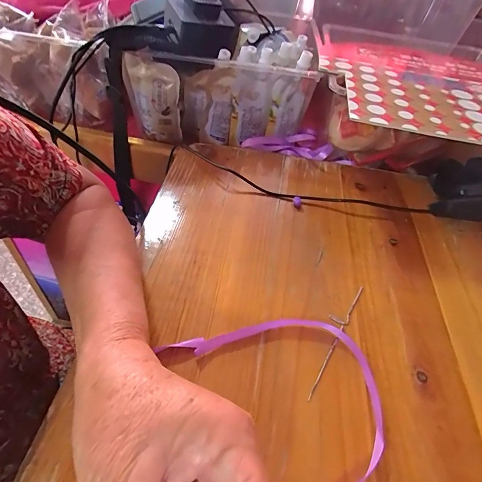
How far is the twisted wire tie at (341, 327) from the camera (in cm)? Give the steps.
Edges: (362, 287), (307, 399)
Real size ≈ 10.7 cm
Apparent size = sqrt((362 - 307)^2 + (399 - 287)^2) = 125 px
Focal length ≈ 340 px
Distance from the camera = focal length * real size / apparent size = 340 * 10.7 / 125 = 29.1 cm
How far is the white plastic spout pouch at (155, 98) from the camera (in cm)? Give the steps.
Edges: (148, 54), (152, 140)
Real size ≈ 12.8 cm
Apparent size = sqrt((152 - 148)^2 + (140 - 54)^2) = 86 px
Distance from the camera = focal length * real size / apparent size = 340 * 12.8 / 86 = 50.6 cm
